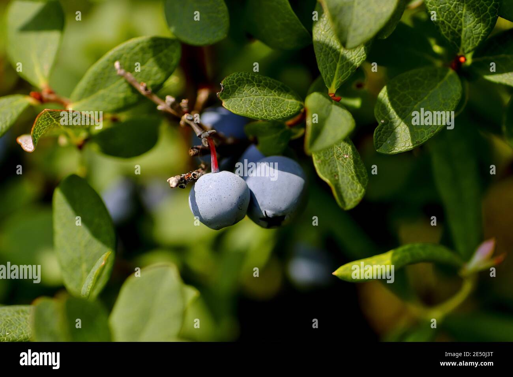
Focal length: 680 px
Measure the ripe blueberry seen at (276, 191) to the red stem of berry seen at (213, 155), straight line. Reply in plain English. roughly 1.0 cm
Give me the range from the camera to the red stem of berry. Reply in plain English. That's 8.9 cm.
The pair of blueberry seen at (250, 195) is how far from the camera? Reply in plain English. 9.2 cm.
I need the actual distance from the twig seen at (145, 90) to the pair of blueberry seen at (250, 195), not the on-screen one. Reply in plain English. About 2.2 cm apart.
